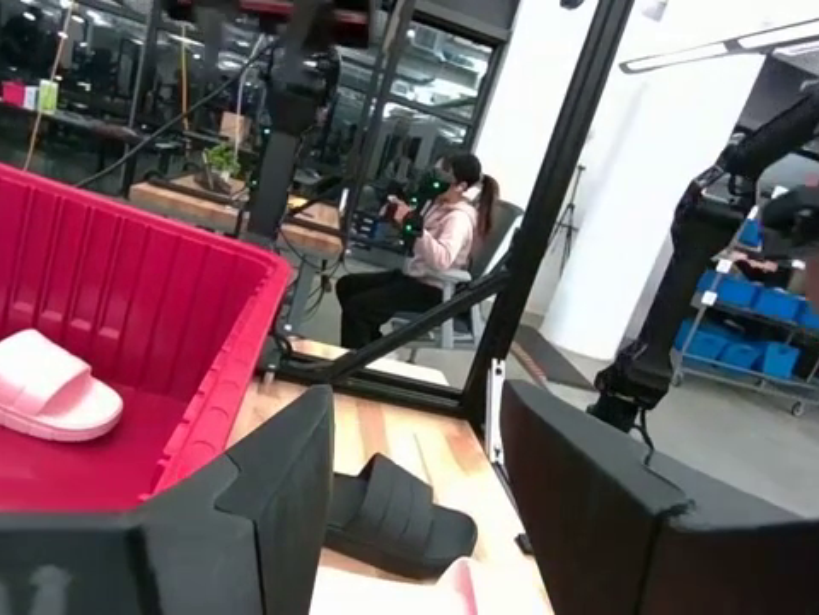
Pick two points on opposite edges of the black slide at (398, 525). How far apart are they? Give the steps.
Real size: about 8.9 cm
Edge pixels: (382, 567), (417, 478)
Apparent size = sqrt((417 - 382)^2 + (567 - 478)^2) = 96 px
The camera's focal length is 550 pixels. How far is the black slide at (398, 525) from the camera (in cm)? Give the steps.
Depth = focal length * real size / apparent size = 550 * 8.9 / 96 = 51.0 cm
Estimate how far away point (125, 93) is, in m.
4.40
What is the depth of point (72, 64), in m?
4.33
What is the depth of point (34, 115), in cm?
405.8
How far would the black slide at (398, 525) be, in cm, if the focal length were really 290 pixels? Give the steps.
Depth = focal length * real size / apparent size = 290 * 8.9 / 96 = 26.9 cm
